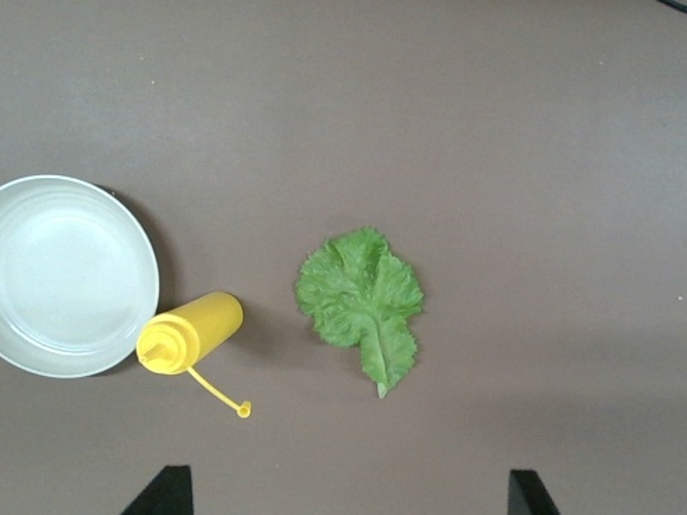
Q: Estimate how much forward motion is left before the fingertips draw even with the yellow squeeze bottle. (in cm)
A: 24.1 centimetres
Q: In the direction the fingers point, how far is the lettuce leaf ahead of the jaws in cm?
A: 37.3 centimetres
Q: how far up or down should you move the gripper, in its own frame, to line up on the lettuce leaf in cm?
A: 1.2 centimetres up
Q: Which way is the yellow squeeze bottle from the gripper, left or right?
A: left
